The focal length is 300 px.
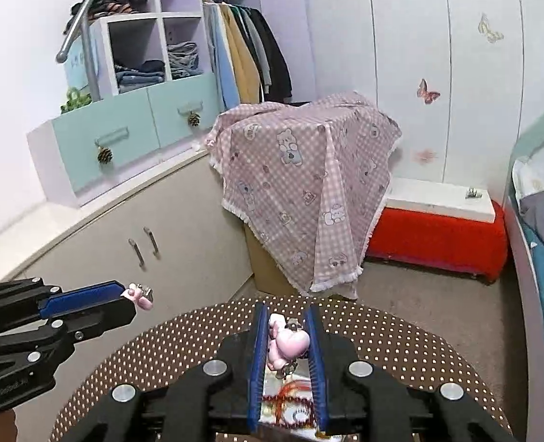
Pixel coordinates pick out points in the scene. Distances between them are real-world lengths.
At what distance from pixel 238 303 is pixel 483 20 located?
5.262 feet

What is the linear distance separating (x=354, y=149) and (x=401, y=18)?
81.5cm

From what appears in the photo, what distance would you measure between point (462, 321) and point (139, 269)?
1329 millimetres

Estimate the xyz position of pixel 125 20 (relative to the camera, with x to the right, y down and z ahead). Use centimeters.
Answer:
(-50.8, -69.7, 76.2)

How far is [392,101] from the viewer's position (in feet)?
4.56

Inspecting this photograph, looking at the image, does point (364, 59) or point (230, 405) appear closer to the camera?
point (230, 405)

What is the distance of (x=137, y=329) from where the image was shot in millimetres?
900

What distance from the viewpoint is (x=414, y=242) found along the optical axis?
133.2cm

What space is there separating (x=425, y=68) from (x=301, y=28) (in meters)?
0.67

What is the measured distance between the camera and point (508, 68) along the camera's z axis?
966 millimetres

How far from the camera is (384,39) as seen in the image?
1.24m

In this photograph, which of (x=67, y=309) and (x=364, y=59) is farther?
(x=364, y=59)

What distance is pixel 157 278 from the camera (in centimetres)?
96.7

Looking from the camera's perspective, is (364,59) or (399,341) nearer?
(399,341)

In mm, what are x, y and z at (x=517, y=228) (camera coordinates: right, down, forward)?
(1090, 15, 997)

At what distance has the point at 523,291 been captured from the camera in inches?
31.28

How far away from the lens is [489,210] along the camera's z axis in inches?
44.25
